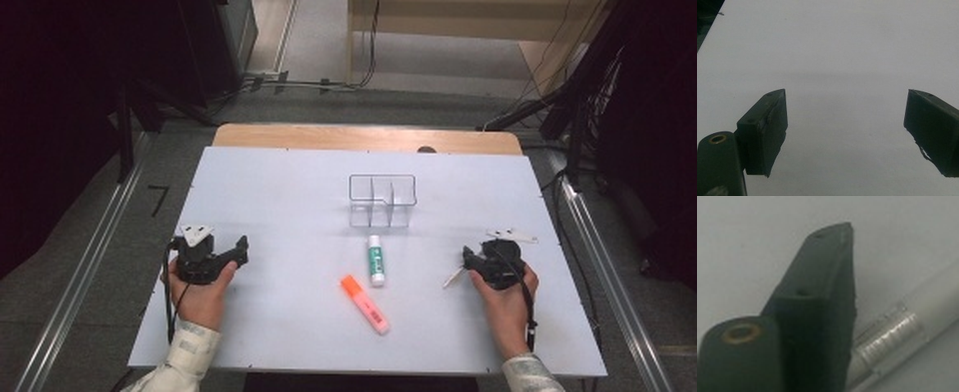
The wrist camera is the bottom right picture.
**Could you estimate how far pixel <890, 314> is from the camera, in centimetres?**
I'd say 10.4 centimetres.

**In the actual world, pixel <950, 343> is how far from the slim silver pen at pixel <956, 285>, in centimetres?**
That's roughly 1.4 centimetres.

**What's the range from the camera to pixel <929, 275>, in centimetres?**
It's about 11.0 centimetres away.

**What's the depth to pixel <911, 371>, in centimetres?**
Roughly 10.3 centimetres.

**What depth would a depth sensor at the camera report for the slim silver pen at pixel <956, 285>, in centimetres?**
I'd estimate 10.3 centimetres.

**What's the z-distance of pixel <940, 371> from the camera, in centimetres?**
Pixel <940, 371> sits about 10.2 centimetres away.

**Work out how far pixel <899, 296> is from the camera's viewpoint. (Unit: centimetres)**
Roughly 11.0 centimetres from the viewpoint.

